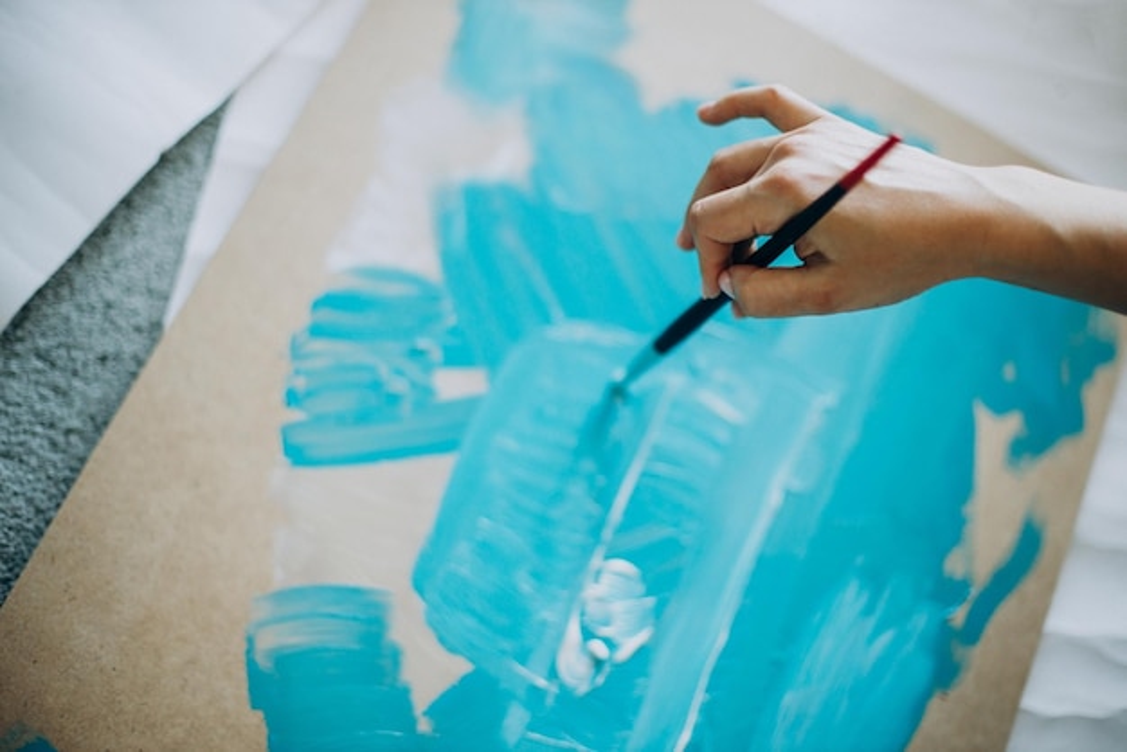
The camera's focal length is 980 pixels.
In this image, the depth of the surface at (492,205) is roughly 48.1 cm.
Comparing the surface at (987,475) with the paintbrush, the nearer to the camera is the paintbrush.
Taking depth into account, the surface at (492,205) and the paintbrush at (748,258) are 15.0 cm apart.
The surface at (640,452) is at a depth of 45.6 cm.
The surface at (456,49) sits 50.6 cm from the camera.
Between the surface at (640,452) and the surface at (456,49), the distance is 23.0 cm.
